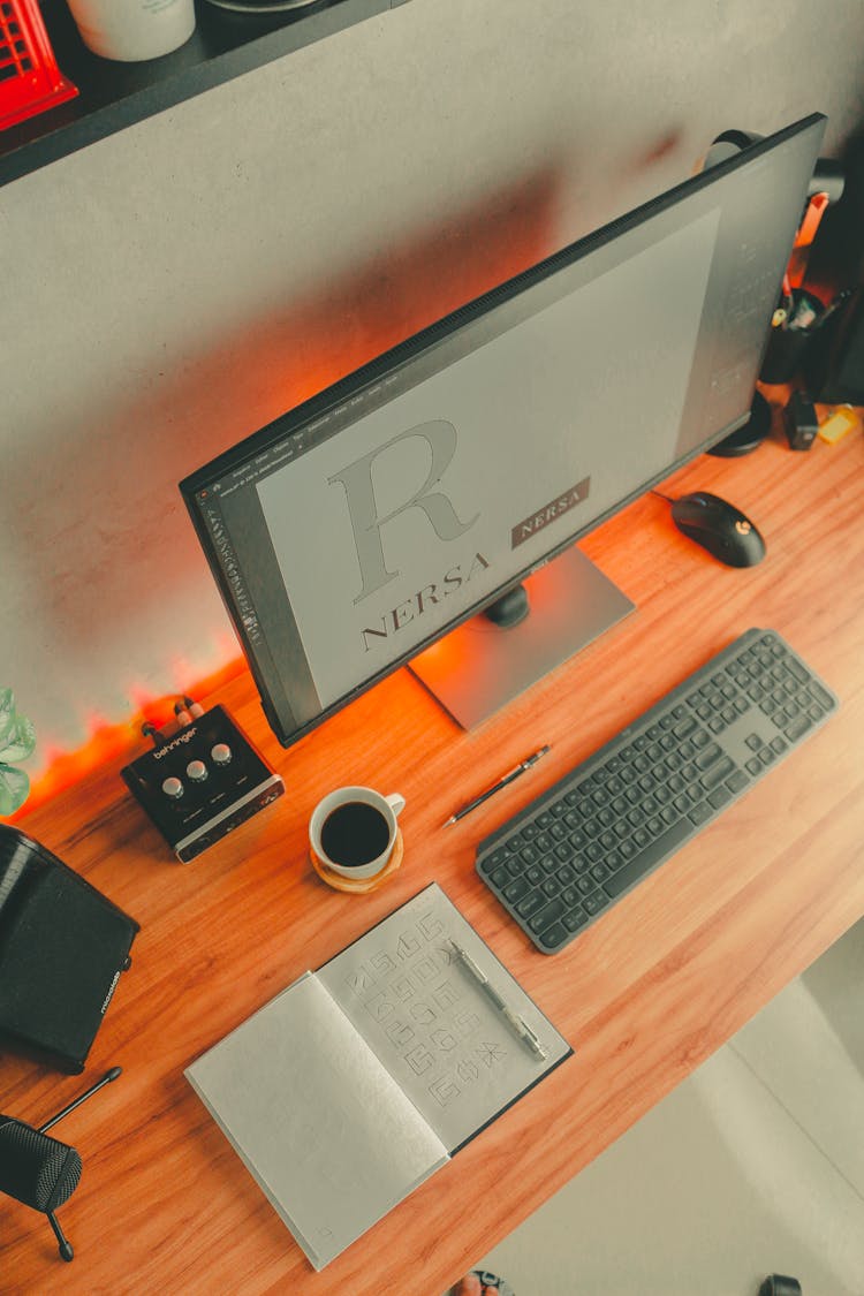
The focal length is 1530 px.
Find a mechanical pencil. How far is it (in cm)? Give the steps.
Location: (498, 786)
Endpoints: (445, 826), (548, 747)
Size in the image = √((548 − 445)² + (826 − 747)²) = 130 px
Physical size ≈ 12.8 cm
Depth = focal length × physical size ÷ size in the image = 1530 × 12.8 ÷ 130 = 150.6 cm
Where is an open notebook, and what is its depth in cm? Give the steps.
Location: (374, 1071)
Endpoints: (256, 1175), (499, 963)
Size in the image = √((499 − 256)² + (1175 − 963)²) = 322 px
Physical size ≈ 28.6 cm
Depth = focal length × physical size ÷ size in the image = 1530 × 28.6 ÷ 322 = 135.9 cm
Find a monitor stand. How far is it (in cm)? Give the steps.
Location: (524, 644)
Endpoints: (437, 696), (611, 582)
Size in the image = √((611 − 437)² + (696 − 582)²) = 208 px
Physical size ≈ 21.5 cm
Depth = focal length × physical size ÷ size in the image = 1530 × 21.5 ÷ 208 = 158.1 cm
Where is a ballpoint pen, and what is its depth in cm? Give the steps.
Location: (500, 1002)
Endpoints: (451, 939), (544, 1060)
Size in the image = √((544 − 451)² + (1060 − 939)²) = 153 px
Physical size ≈ 13.8 cm
Depth = focal length × physical size ÷ size in the image = 1530 × 13.8 ÷ 153 = 138.0 cm
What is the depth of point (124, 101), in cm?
103.0
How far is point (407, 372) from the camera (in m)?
1.197
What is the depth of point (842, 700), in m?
1.551
